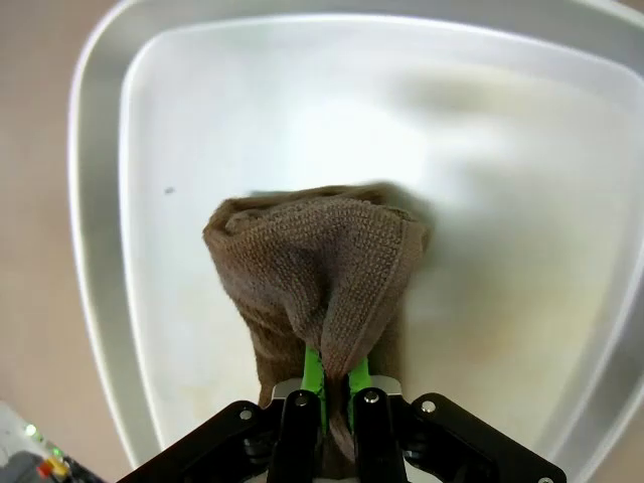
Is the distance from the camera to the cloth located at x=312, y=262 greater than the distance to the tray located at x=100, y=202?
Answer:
no
